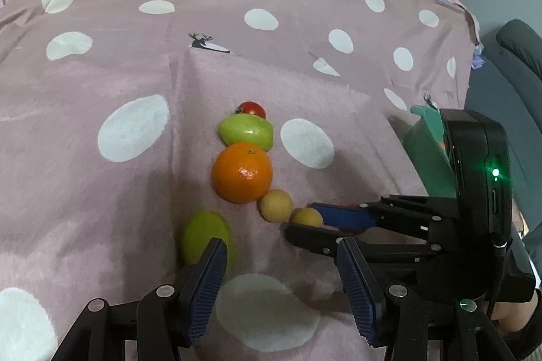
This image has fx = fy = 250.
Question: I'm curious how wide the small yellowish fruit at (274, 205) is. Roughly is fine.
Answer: It's about 27 mm across.

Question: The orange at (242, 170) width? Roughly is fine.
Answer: Somewhere near 45 mm.

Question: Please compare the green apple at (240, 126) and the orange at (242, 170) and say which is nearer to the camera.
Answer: The orange, it seems.

